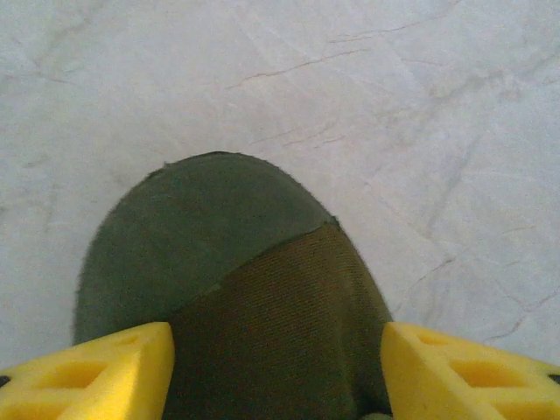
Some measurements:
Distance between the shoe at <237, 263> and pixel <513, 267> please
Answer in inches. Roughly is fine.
I'd say 6 inches.
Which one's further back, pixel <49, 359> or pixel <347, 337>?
Pixel <347, 337> is more distant.
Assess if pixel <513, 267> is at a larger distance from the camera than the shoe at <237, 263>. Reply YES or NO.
YES
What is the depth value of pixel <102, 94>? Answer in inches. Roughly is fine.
Close to 5 inches.
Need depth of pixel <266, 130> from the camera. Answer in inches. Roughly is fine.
About 6 inches from the camera.
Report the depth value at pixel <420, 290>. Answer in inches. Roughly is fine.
Close to 6 inches.
